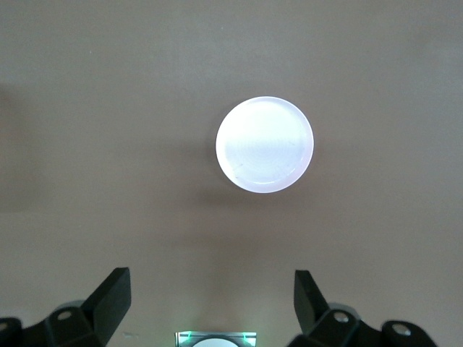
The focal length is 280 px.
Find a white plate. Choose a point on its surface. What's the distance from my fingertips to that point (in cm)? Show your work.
Where the fingertips would meet: pixel (214, 276), depth: about 16.4 cm
White plate: pixel (264, 144), depth: about 54.6 cm
Ahead = object depth - fingertip depth = 54.6 - 16.4 = 38.2 cm
Right of the fingertips: about 7.1 cm
Down from the fingertips: about -11.9 cm
Straight-line distance = sqrt(ahead^2 + right^2 + down^2) = sqrt(38.2^2 + 7.1^2 + (-11.9)^2) = 40.6 cm
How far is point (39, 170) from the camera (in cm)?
56.2
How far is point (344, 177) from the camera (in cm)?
56.8
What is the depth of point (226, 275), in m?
0.629
